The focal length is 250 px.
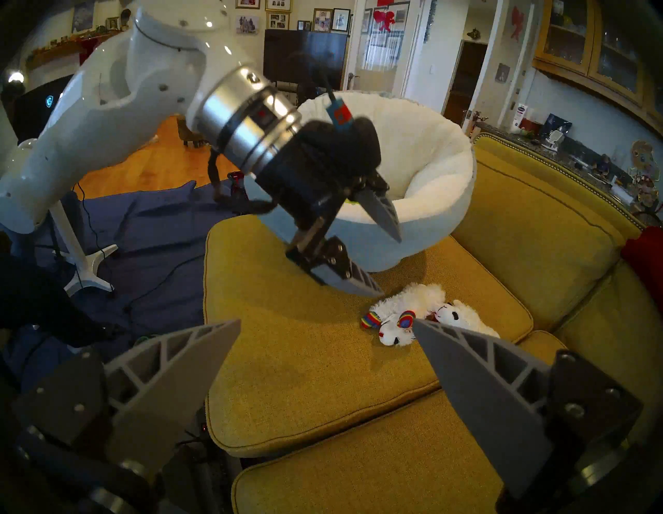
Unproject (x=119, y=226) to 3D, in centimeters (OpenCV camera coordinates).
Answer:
(-143.5, -19.3, 156.7)

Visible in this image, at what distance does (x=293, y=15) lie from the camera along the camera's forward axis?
3692 mm

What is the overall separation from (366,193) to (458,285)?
39.7 cm

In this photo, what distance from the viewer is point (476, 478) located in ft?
0.883

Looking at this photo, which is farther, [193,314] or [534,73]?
[534,73]

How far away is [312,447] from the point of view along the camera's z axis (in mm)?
328

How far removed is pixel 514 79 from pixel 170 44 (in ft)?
7.941

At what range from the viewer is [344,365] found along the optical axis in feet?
1.310

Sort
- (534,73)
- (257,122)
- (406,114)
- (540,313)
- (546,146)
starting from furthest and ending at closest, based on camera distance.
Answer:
(534,73) → (546,146) → (540,313) → (406,114) → (257,122)

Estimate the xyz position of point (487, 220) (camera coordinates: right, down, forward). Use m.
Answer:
(0.450, -0.097, 0.668)

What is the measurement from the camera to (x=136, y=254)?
1416 mm

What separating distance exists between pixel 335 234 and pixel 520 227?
0.528 metres

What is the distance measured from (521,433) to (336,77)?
14.967 feet

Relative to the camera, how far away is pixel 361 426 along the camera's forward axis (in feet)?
1.171

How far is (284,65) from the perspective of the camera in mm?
3823

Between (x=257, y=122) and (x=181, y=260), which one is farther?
(x=181, y=260)

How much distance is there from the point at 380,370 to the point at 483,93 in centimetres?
181.5

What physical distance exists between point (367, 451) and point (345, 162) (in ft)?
1.182

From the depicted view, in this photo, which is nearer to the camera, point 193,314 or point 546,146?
point 193,314

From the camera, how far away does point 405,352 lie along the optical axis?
1.404ft

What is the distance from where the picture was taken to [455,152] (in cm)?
49.2

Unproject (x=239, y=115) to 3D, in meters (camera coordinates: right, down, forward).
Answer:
(-0.066, -0.105, 0.180)

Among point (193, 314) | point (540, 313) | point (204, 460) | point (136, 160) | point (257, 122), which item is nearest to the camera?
point (257, 122)
